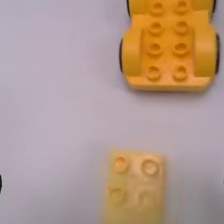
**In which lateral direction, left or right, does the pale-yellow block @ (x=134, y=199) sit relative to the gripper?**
right

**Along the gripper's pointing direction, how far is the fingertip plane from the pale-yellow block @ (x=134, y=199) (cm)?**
1.5 cm

